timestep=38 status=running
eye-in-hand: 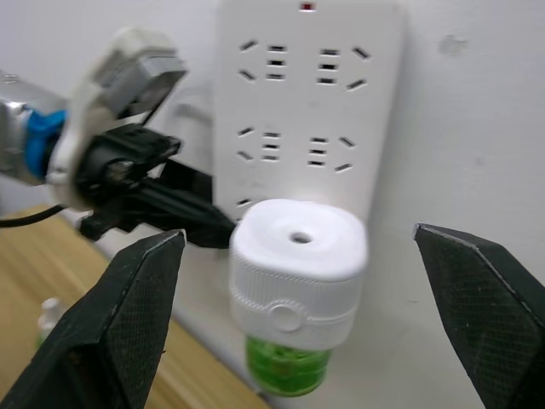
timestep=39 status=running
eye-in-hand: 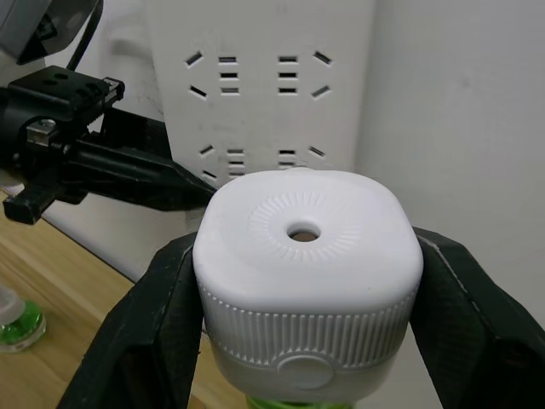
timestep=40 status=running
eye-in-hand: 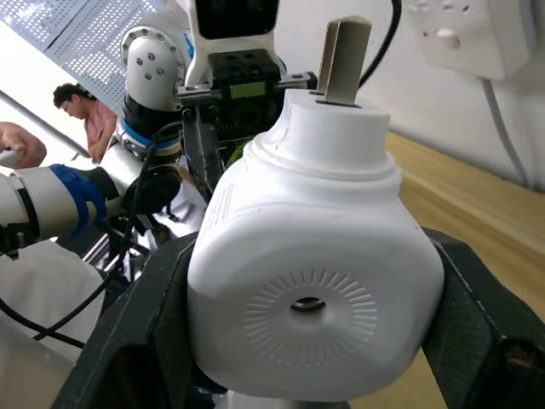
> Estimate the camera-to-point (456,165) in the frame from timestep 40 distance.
Approx. 424 mm.
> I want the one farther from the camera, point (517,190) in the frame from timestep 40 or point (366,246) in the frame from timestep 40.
Point (517,190) in the frame from timestep 40.
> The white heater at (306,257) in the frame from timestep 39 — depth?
Approx. 75 mm.
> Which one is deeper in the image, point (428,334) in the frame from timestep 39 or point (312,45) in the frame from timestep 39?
Point (312,45) in the frame from timestep 39.
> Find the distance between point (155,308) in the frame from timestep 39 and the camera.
Approx. 63 mm.
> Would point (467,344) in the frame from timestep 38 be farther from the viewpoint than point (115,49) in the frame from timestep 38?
No.
